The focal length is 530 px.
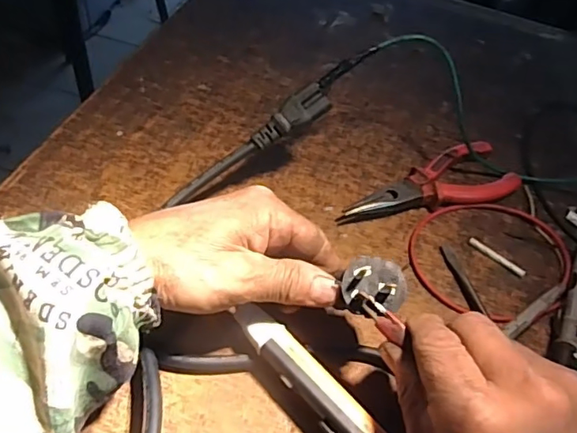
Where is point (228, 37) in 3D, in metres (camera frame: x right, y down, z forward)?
(-0.057, -0.169, 0.505)

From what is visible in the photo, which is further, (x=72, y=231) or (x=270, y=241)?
(x=270, y=241)

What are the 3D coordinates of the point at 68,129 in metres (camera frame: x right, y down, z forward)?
(-0.173, -0.068, 0.419)

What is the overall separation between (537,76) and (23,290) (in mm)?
490

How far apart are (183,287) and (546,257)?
0.275 metres

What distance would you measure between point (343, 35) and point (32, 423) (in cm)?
43.2

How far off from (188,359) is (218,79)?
259 millimetres

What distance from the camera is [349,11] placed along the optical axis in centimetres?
55.5

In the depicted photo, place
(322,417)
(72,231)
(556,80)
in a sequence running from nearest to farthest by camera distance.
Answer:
(72,231), (322,417), (556,80)

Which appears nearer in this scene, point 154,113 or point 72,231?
point 72,231

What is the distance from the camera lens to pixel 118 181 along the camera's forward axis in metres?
0.397

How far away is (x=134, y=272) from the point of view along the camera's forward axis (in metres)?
0.261

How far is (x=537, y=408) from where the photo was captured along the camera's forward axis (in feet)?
0.687

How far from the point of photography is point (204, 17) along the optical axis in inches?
20.38

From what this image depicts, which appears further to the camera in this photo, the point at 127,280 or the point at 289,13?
the point at 289,13

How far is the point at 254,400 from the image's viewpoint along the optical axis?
31.3cm

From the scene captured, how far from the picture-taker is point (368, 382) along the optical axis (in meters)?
0.333

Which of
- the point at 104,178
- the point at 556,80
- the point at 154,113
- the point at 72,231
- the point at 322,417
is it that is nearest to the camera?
the point at 72,231

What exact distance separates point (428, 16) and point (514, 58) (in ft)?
0.321

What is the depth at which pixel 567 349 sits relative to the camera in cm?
33.0

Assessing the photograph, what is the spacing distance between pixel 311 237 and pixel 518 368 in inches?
5.03

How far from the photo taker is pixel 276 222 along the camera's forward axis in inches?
11.63

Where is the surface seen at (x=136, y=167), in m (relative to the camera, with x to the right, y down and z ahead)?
(-0.116, -0.038, 0.406)
